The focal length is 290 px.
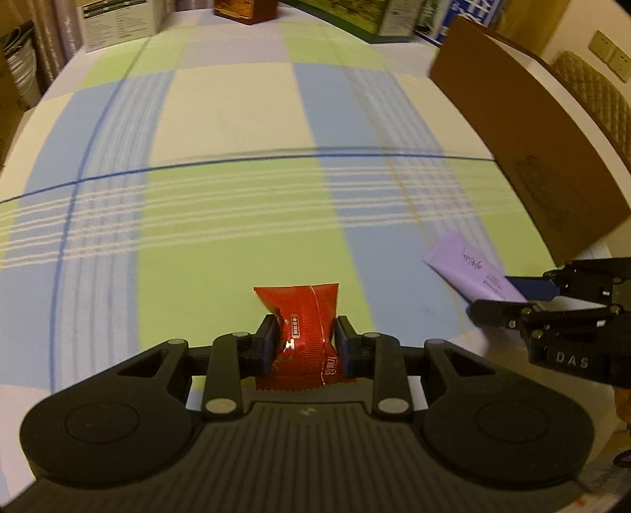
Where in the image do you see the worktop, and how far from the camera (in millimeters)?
[237, 118], 254 millimeters

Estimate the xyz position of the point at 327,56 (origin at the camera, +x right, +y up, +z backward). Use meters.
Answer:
(0.026, 0.275, -0.345)

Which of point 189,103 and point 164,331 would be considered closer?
point 164,331

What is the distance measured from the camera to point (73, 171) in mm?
199

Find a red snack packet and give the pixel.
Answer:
(302,330)

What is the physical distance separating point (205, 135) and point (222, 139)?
1.8 cm

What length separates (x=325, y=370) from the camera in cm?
13.4

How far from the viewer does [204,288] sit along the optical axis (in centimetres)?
17.7

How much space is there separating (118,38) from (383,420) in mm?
552

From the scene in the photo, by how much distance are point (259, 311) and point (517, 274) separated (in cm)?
23.1

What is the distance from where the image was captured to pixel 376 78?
336 millimetres

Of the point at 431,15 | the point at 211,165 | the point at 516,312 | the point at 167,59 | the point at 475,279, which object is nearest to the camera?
the point at 516,312

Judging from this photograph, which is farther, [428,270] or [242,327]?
[428,270]

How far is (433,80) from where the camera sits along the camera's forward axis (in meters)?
0.366

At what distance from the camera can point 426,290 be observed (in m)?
0.203

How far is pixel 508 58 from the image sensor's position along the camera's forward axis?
0.747ft

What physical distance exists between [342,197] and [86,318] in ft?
0.683

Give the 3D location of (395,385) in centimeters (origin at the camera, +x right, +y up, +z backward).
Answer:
(2.3, -3.4, -6.9)

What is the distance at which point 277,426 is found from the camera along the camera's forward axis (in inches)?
2.16
